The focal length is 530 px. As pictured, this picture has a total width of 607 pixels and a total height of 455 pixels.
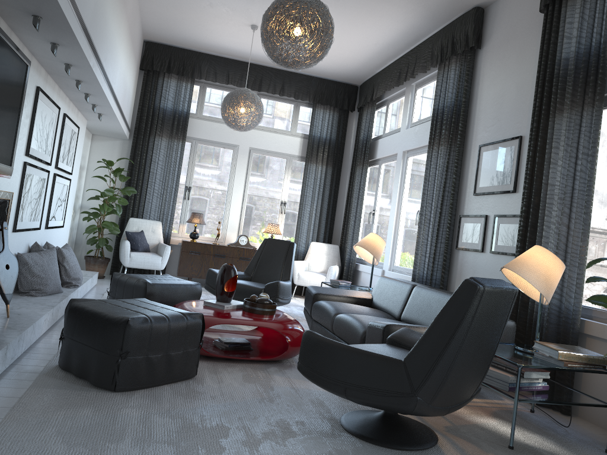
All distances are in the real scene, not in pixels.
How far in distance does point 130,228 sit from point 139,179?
0.70 metres

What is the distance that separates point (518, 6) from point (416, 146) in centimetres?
195

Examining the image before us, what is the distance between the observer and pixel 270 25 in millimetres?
3437

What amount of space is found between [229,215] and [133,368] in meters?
5.12

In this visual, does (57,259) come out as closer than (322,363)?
No

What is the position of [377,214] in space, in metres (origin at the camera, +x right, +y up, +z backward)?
(1.00, -0.11, -7.09)

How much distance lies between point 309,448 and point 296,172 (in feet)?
19.6

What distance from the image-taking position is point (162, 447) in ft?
6.74

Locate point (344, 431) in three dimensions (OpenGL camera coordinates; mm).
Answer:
(191, -1056, -2470)

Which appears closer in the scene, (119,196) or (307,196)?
(119,196)

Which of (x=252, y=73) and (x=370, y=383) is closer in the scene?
(x=370, y=383)

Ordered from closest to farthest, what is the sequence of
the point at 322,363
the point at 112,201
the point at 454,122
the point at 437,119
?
1. the point at 322,363
2. the point at 454,122
3. the point at 437,119
4. the point at 112,201

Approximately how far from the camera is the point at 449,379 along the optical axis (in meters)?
2.21

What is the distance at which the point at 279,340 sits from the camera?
13.6 ft

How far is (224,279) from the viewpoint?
12.4 feet

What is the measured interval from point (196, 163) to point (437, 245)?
394 cm

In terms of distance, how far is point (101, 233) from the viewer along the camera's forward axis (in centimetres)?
667

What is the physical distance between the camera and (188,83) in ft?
24.6

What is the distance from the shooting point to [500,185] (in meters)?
4.41

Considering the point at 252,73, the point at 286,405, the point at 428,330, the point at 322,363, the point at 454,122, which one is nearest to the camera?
the point at 428,330

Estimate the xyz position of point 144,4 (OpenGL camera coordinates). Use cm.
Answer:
(-184, 235, -611)

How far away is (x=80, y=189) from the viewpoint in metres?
7.00

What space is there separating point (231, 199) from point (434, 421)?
536 cm
